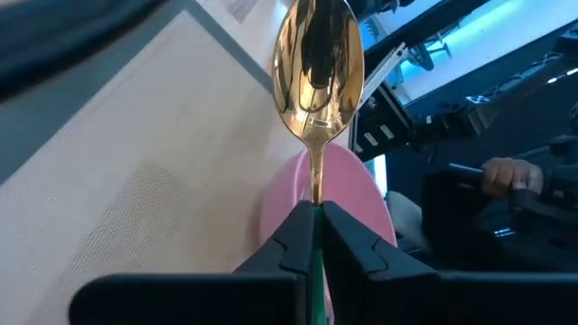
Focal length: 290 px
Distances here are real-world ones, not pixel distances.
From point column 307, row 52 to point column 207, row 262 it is 17.1 cm.
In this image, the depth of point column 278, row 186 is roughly 23.4 cm.
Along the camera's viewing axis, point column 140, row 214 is 19.2 cm out.
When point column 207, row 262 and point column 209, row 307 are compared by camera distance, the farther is point column 207, row 262.
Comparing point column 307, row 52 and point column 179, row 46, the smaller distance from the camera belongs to point column 307, row 52.
